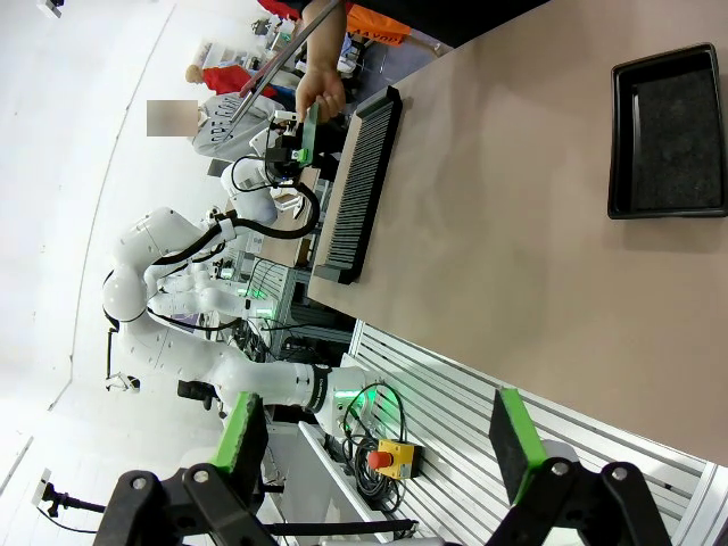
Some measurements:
Of the pair the surface at (653, 47) and the surface at (345, 513), the one farther out is the surface at (345, 513).
Out of the surface at (421, 410) and the surface at (59, 456), closest to the camera is the surface at (421, 410).
From the lens, the surface at (253, 317) is about 207.7 cm away.
Looking at the surface at (688, 251) and the surface at (172, 81), the one further back is the surface at (172, 81).
The surface at (653, 47) and the surface at (421, 410) are 78.1 cm apart.
